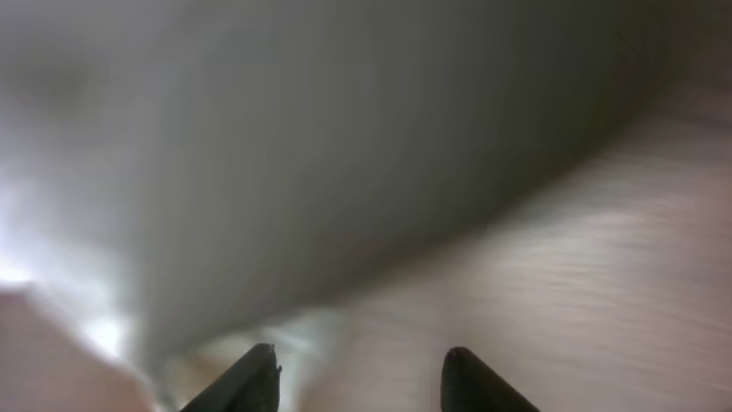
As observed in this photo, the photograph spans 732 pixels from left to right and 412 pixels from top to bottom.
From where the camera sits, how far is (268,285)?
6.10 inches

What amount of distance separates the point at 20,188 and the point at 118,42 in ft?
0.234

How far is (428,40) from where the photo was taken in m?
0.095

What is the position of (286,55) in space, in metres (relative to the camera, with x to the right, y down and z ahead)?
(-0.019, -0.036, 0.100)

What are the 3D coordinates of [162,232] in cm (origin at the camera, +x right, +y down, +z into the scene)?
(-6.9, 0.9, 14.2)

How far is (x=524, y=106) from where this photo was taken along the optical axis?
0.103 m

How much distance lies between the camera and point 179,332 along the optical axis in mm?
181

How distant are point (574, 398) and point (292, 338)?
0.427ft

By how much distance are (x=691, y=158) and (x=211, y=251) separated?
0.145 meters

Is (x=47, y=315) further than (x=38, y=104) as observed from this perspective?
Yes

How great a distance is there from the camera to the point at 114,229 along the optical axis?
14.3 cm

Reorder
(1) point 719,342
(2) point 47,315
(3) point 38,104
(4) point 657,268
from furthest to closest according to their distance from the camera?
1. (2) point 47,315
2. (1) point 719,342
3. (4) point 657,268
4. (3) point 38,104

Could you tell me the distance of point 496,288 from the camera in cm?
14.6

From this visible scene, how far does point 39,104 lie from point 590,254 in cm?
16.7

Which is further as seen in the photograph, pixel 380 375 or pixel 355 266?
pixel 380 375

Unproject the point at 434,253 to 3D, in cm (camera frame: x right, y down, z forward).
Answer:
(2.2, 1.6, 13.8)

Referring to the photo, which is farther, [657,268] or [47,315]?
[47,315]

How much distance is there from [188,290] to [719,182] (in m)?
0.175

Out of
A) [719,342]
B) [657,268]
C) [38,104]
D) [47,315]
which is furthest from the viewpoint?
[47,315]

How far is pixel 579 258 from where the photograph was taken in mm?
134

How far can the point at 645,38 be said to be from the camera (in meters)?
0.092

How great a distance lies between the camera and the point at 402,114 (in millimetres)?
108

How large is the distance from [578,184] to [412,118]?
50mm
